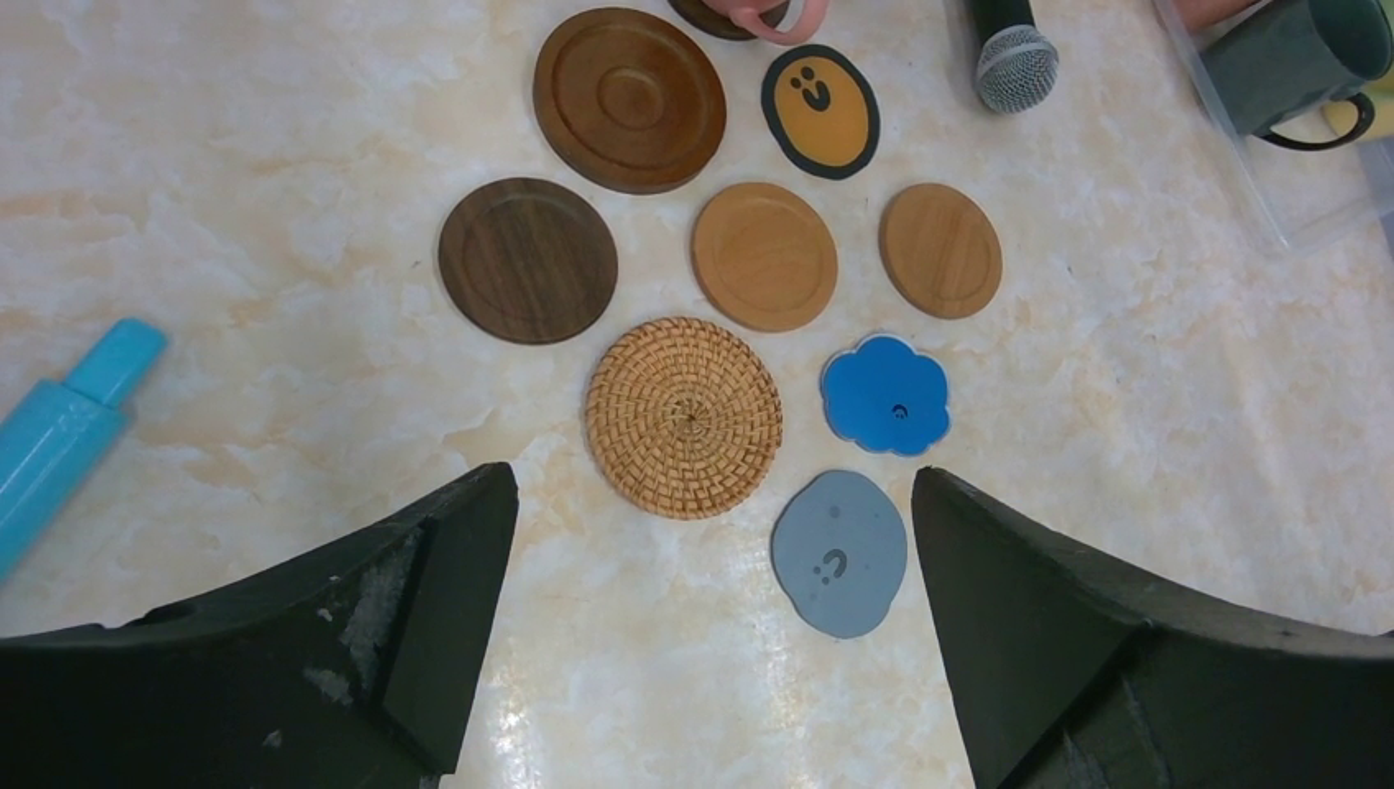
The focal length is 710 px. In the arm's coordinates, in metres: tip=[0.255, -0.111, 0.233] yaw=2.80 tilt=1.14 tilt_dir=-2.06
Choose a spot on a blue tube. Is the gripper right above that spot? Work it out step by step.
Blue tube: pixel (60, 428)
Going straight down, the gripper lands at: (568, 536)
Gap right in the image ≈ -0.200 m
Gap up in the image ≈ 0.034 m
Image right, in the arm's axes = (cos(yaw), sin(yaw)) = (cos(2.80), sin(2.80)) = (-0.942, 0.335)
Image up, in the arm's axes = (-sin(yaw), cos(yaw)) = (-0.335, -0.942)
Move = gap right × image right + gap up × image up = -0.200 × (-0.942, 0.335) + 0.034 × (-0.335, -0.942) = (0.177, -0.099) m
New position = tip + move = (0.255, -0.111) + (0.177, -0.099) = (0.432, -0.210) m
Distance to move = √(0.177² + (-0.099)²) = 0.203 m
Lined up (within 0.02 m)? 0.203 ≥ 0.02, so no
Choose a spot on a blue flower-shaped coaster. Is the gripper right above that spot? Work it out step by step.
Blue flower-shaped coaster: pixel (883, 382)
Going straight down, the gripper lands at: (568, 536)
Gap right in the image ≈ 0.180 m
Gap up in the image ≈ 0.094 m
Image right, in the arm's axes = (cos(yaw), sin(yaw)) = (cos(2.80), sin(2.80)) = (-0.942, 0.335)
Image up, in the arm's axes = (-sin(yaw), cos(yaw)) = (-0.335, -0.942)
Move = gap right × image right + gap up × image up = 0.180 × (-0.942, 0.335) + 0.094 × (-0.335, -0.942) = (-0.201, -0.028) m
New position = tip + move = (0.255, -0.111) + (-0.201, -0.028) = (0.054, -0.139) m
Distance to move = √((-0.201)² + (-0.028)²) = 0.203 m
Lined up (within 0.02 m)? 0.203 ≥ 0.02, so no
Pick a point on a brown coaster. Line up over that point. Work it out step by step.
Brown coaster: pixel (627, 86)
Going straight down, the gripper lands at: (568, 536)
Gap right in the image ≈ 0.017 m
Gap up in the image ≈ 0.249 m
Image right, in the arm's axes = (cos(yaw), sin(yaw)) = (cos(2.80), sin(2.80)) = (-0.942, 0.335)
Image up, in the arm's axes = (-sin(yaw), cos(yaw)) = (-0.335, -0.942)
Move = gap right × image right + gap up × image up = 0.017 × (-0.942, 0.335) + 0.249 × (-0.335, -0.942) = (-0.099, -0.229) m
New position = tip + move = (0.255, -0.111) + (-0.099, -0.229) = (0.156, -0.340) m
Distance to move = √((-0.099)² + (-0.229)²) = 0.249 m
Already lined up (within 0.02 m)? 0.249 ≥ 0.02, so no
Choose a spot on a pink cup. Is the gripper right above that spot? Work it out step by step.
Pink cup: pixel (806, 32)
Going straight down, the gripper lands at: (568, 536)
Gap right in the image ≈ 0.122 m
Gap up in the image ≈ 0.301 m
Image right, in the arm's axes = (cos(yaw), sin(yaw)) = (cos(2.80), sin(2.80)) = (-0.942, 0.335)
Image up, in the arm's axes = (-sin(yaw), cos(yaw)) = (-0.335, -0.942)
Move = gap right × image right + gap up × image up = 0.122 × (-0.942, 0.335) + 0.301 × (-0.335, -0.942) = (-0.216, -0.243) m
New position = tip + move = (0.255, -0.111) + (-0.216, -0.243) = (0.039, -0.354) m
Distance to move = √((-0.216)² + (-0.243)²) = 0.325 m
Lined up (within 0.02 m)? 0.325 ≥ 0.02, so no
